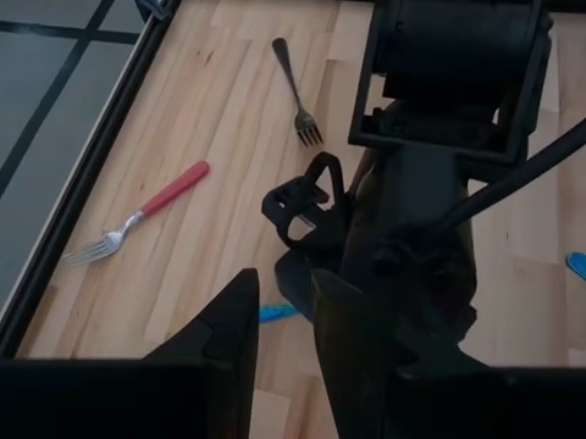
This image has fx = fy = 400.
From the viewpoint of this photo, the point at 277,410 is 36.2 centimeters away.
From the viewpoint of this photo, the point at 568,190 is 44.0 centimeters away.
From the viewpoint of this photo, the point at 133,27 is 182.7 centimeters away.
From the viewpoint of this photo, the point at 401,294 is 18.2 centimeters away.
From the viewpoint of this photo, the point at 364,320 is 7.7 centimeters away.
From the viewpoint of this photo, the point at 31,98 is 167.7 centimeters away.
